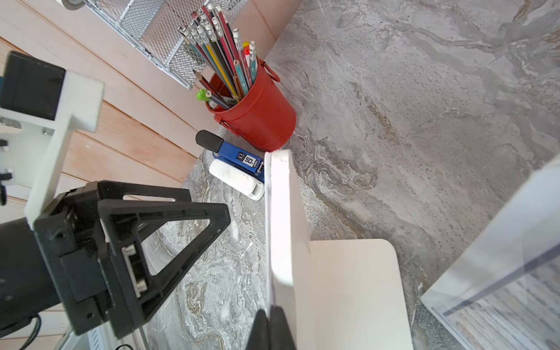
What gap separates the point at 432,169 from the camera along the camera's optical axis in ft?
0.94

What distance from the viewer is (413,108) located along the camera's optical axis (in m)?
0.32

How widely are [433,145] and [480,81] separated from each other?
0.09m

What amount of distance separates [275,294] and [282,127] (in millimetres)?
306

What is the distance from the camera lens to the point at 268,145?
1.309ft

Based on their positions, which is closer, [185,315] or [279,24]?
[185,315]

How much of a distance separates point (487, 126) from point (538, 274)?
21.7 centimetres

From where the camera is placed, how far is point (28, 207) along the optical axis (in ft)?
0.42

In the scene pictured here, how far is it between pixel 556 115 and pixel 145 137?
23.16 inches

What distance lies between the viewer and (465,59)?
309mm

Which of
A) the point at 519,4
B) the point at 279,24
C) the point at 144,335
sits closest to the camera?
the point at 519,4

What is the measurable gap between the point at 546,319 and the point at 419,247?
14.5 centimetres

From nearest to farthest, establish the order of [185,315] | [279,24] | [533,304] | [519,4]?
1. [533,304]
2. [519,4]
3. [185,315]
4. [279,24]

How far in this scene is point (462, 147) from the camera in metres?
0.28

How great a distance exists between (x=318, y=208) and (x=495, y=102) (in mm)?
224

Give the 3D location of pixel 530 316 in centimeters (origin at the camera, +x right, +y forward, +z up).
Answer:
(12.9, 12.9, -6.8)

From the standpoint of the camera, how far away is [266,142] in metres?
0.39

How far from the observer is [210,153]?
0.50 metres

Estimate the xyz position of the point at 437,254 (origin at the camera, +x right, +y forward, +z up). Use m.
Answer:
(0.160, 0.255, -0.076)

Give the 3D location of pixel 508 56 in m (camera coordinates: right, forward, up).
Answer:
(0.254, 0.287, 0.123)

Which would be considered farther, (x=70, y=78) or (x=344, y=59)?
(x=344, y=59)

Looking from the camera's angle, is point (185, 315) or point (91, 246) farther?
point (185, 315)

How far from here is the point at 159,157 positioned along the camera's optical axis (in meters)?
0.52
